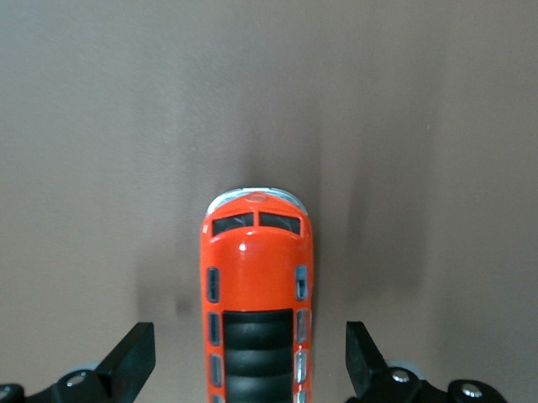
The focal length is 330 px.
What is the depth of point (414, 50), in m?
0.165
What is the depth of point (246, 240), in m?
0.125
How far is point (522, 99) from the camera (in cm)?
17.1
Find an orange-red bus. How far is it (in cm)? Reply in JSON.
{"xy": [256, 253], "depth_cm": 12.5}
